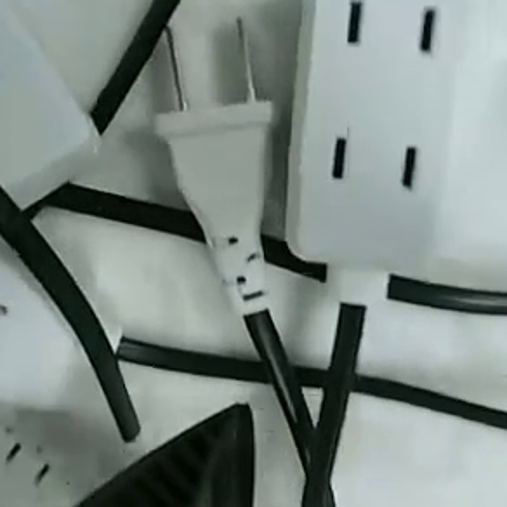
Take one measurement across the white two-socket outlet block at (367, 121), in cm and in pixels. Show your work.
True span ≈ 2.7 cm
Opposite edges: (293, 115), (452, 129)
Span in pixels = √((452 - 293)² + (129 - 115)²) = 160 px
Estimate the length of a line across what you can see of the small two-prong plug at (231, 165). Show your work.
True span ≈ 1.7 cm
Opposite edges: (174, 164), (268, 167)
Span in pixels = √((268 - 174)² + (167 - 164)²) = 94 px
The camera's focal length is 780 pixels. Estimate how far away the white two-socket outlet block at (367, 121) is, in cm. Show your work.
Distance = focal length × true span / span in pixels = 780 × 2.7 / 160 = 13.2 cm
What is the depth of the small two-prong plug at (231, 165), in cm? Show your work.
Distance = focal length × true span / span in pixels = 780 × 1.7 / 94 = 14.1 cm
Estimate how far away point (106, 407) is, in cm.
17.0
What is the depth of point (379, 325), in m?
0.16
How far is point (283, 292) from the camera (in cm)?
16.1
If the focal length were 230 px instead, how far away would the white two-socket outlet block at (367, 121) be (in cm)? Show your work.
Distance = focal length × true span / span in pixels = 230 × 2.7 / 160 = 3.9 cm
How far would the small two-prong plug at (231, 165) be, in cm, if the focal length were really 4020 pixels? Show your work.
Distance = focal length × true span / span in pixels = 4020 × 1.7 / 94 = 72.7 cm
